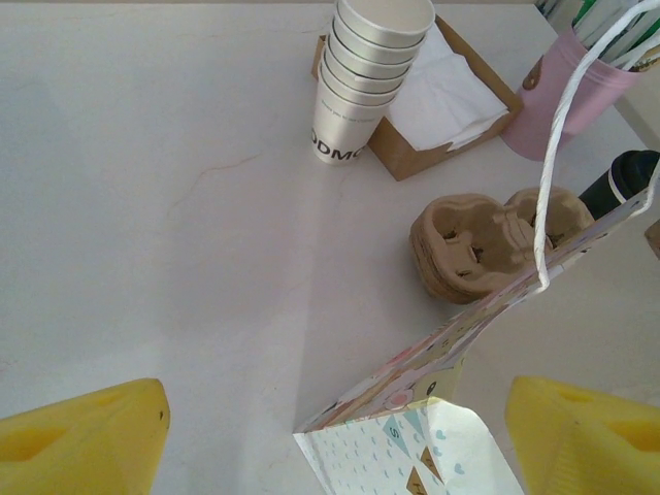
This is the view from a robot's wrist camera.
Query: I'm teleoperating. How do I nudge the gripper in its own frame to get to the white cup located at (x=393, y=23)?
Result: 4.8 cm to the right, 9.5 cm up, 31.2 cm forward
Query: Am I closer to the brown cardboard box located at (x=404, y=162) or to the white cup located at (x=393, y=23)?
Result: the white cup
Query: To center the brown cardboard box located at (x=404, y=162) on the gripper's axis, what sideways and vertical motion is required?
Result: 8.3 cm to the right, 4.6 cm down
